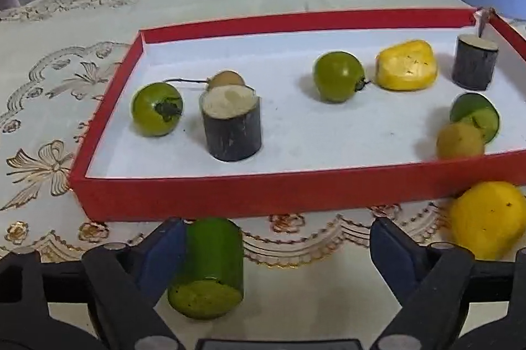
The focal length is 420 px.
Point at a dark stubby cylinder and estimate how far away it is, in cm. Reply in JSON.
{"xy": [231, 108], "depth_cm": 22.9}
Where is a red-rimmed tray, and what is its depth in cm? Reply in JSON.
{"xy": [364, 150], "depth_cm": 24.8}
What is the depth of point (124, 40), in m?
0.402
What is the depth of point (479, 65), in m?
0.285
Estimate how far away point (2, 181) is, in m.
0.236
